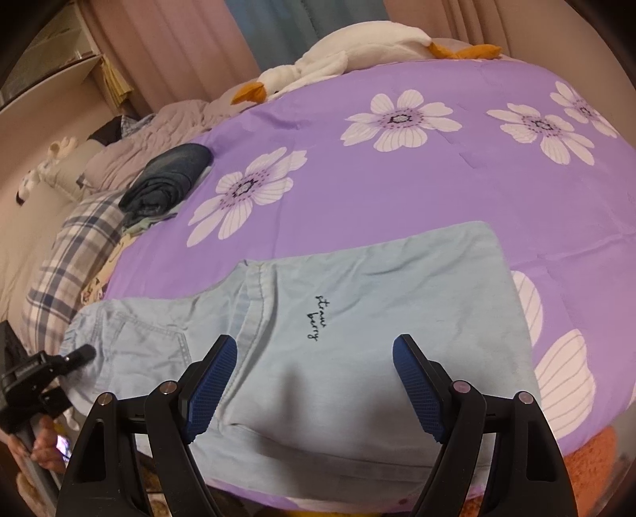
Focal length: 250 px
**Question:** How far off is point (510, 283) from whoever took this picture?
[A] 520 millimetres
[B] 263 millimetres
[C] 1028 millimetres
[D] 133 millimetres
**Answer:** D

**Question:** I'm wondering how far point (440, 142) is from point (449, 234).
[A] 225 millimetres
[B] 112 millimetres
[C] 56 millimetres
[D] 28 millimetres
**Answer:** A

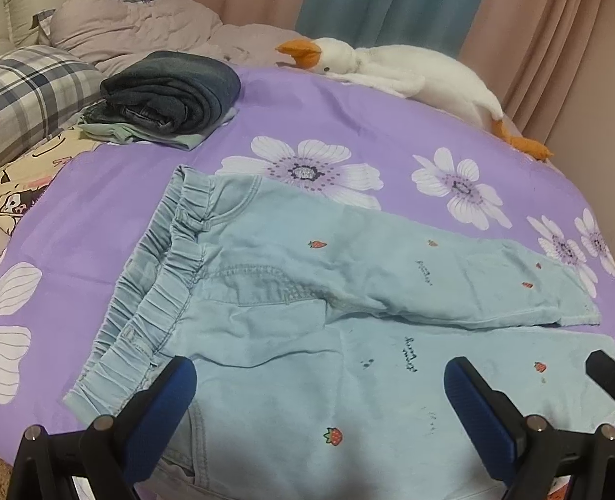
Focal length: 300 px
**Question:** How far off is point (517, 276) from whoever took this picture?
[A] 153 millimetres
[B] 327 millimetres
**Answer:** B

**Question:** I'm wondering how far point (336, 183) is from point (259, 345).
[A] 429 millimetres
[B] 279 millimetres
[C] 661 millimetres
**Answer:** B

